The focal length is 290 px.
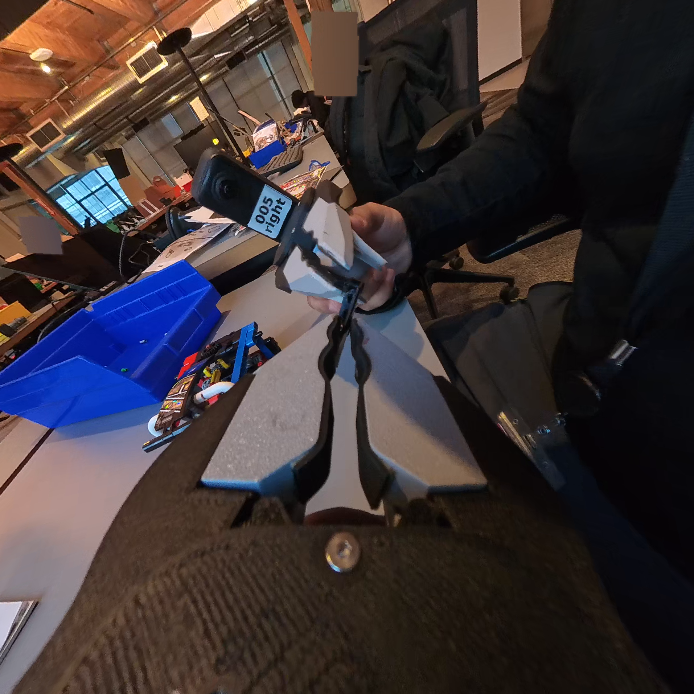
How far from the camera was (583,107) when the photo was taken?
0.627 feet

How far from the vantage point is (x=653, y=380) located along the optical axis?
0.160 meters

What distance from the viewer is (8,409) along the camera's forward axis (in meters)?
0.418

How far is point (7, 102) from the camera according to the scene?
463.9 cm

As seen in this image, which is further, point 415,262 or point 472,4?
point 472,4

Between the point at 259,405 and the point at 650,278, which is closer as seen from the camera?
the point at 259,405

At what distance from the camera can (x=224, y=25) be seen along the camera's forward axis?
15.977 feet

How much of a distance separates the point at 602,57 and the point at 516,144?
131 millimetres

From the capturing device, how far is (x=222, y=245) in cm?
58.0

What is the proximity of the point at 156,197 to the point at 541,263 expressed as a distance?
12.570 feet

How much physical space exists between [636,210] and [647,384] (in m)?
0.104

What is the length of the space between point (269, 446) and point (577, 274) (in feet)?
0.878

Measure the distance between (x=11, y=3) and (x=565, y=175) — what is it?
14.972 ft

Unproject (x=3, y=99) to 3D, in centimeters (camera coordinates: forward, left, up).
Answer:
(436.0, 517.8, 370.8)

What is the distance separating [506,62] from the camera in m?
4.204

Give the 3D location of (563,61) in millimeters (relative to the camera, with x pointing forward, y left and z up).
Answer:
(207, -151, 201)

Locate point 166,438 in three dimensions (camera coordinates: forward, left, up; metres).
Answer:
(0.196, 0.123, -0.062)

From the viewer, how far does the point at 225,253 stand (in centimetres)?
52.9

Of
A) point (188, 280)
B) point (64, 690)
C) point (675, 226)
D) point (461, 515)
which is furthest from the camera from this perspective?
point (188, 280)

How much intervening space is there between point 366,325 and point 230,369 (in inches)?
8.00

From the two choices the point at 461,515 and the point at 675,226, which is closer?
the point at 461,515

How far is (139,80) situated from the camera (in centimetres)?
486.5

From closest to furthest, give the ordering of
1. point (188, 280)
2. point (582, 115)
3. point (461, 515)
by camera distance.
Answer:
point (461, 515), point (582, 115), point (188, 280)
